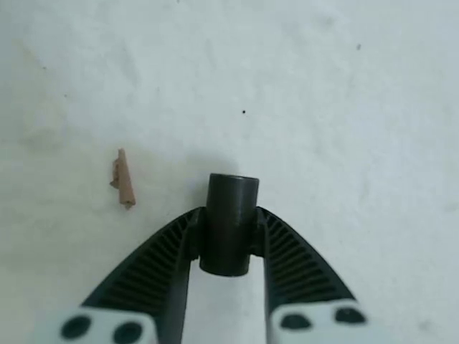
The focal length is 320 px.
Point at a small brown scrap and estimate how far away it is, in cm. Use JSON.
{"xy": [123, 180], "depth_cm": 12.1}
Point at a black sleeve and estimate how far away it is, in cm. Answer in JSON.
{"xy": [229, 208], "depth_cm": 11.4}
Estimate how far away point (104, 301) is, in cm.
8.3
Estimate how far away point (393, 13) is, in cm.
12.4
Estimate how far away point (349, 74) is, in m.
0.126
